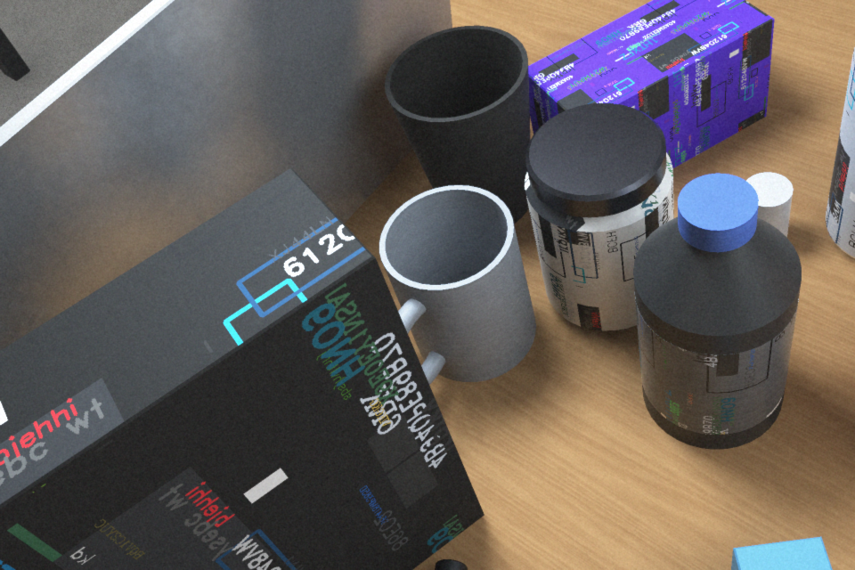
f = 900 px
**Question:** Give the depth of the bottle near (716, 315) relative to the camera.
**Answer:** 36.0 centimetres.

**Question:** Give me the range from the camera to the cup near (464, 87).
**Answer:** 54.3 centimetres.

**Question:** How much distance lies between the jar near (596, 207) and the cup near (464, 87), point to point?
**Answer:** 16.3 centimetres.

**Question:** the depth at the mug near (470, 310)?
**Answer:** 44.2 centimetres.

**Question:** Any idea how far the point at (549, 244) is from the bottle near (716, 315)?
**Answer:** 11.0 centimetres.

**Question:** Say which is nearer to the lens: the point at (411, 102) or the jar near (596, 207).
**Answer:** The jar near (596, 207).

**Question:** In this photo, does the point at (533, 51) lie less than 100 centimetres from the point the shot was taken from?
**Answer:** Yes.

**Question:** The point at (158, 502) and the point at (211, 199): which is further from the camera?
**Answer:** The point at (211, 199).

